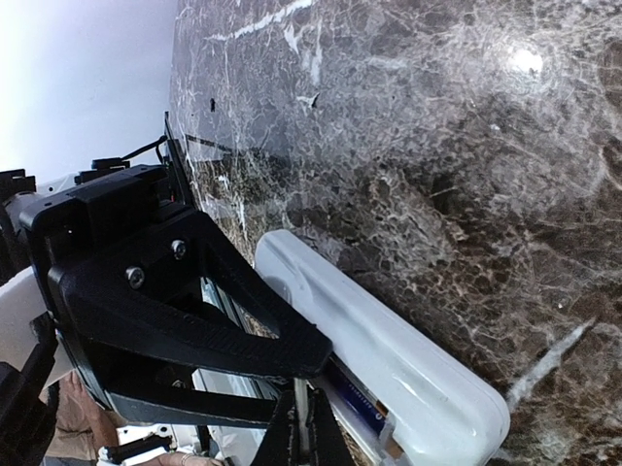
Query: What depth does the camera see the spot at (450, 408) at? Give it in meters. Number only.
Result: 0.065
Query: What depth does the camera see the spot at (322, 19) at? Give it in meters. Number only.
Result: 0.113
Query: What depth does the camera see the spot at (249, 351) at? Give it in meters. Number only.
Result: 0.086
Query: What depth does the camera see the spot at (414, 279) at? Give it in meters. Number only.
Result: 0.093
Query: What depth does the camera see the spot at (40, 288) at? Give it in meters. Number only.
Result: 0.094
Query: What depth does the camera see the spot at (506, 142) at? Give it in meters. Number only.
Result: 0.062
